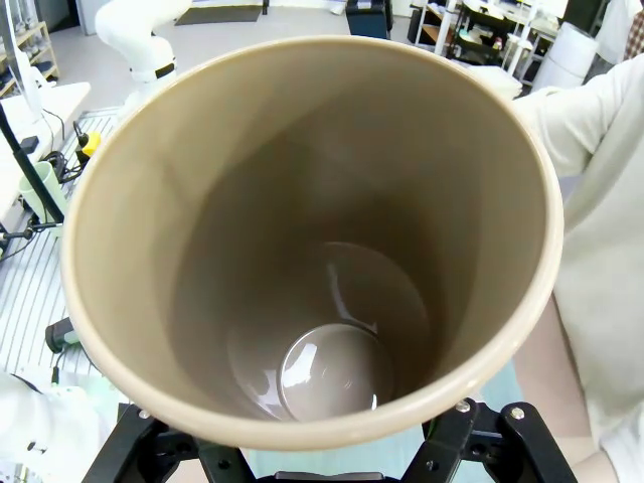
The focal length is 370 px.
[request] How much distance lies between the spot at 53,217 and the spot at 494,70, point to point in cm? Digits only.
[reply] 284
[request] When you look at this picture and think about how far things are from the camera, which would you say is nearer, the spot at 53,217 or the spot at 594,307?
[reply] spot at 594,307
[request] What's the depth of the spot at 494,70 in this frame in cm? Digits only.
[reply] 234
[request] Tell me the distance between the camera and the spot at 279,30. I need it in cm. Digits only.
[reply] 299
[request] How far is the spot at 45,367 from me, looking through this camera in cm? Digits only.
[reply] 49
